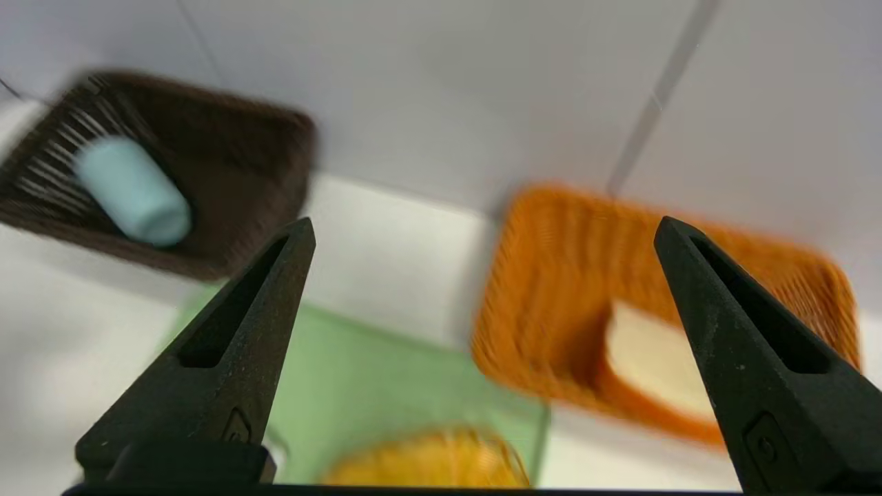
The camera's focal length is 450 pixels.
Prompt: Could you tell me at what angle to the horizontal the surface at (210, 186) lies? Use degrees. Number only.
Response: 0

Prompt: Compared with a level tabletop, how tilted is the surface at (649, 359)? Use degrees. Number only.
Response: 36

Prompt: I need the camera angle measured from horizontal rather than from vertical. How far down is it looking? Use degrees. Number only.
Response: 61

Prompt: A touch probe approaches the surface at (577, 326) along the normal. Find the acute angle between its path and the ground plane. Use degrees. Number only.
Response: 88

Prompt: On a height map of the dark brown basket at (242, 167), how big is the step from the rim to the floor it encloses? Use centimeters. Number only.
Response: 9.9

